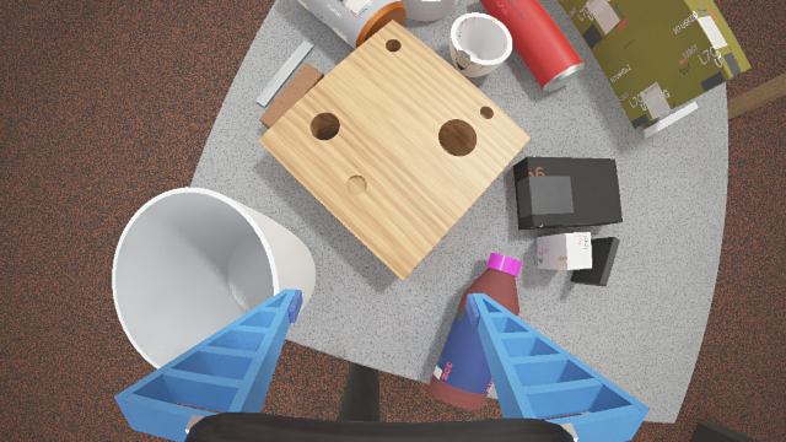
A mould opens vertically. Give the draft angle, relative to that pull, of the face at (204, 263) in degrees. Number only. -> 4
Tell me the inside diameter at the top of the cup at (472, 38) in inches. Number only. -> 2.0
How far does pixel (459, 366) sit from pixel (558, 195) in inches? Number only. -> 6.8
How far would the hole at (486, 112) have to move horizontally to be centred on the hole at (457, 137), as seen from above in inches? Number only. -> 1.4
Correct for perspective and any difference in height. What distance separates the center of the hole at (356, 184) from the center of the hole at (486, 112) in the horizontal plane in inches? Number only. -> 5.1
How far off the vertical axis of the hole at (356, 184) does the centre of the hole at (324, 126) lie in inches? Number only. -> 2.2
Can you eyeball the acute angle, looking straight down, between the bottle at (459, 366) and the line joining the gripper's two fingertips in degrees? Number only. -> 72
